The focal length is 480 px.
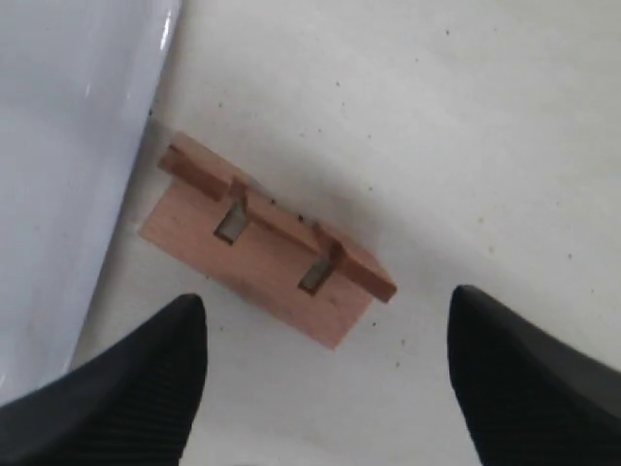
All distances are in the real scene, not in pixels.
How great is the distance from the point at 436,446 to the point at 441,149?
0.117 metres

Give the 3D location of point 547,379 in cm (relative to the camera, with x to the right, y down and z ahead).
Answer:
(3.7, 2.5, 7.4)

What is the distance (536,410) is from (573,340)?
13.1cm

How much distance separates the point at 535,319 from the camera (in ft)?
0.592

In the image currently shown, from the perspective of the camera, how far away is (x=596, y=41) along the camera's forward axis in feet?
0.511

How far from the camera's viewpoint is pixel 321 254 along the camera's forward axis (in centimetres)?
14.8

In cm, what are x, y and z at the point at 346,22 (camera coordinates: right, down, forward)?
(1.1, -5.6, 14.1)

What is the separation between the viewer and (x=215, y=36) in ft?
0.446

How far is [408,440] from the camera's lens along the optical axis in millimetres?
186

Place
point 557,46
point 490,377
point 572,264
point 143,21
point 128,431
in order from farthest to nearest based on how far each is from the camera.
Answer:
point 572,264 → point 557,46 → point 143,21 → point 490,377 → point 128,431

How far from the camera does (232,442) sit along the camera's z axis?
173 mm

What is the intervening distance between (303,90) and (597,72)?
9.8 centimetres

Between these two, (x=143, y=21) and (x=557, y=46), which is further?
(x=557, y=46)

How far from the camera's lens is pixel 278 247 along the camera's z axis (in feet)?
0.492

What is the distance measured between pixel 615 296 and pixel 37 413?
7.63 inches

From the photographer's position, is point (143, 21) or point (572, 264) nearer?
point (143, 21)

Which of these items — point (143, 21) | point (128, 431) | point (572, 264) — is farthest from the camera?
point (572, 264)

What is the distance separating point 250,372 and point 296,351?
0.017 m

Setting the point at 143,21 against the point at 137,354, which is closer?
the point at 137,354

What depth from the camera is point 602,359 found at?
0.191 m

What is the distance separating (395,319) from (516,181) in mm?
63

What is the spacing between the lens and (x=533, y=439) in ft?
0.247

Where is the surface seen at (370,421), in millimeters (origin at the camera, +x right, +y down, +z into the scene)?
(23, 78, 180)
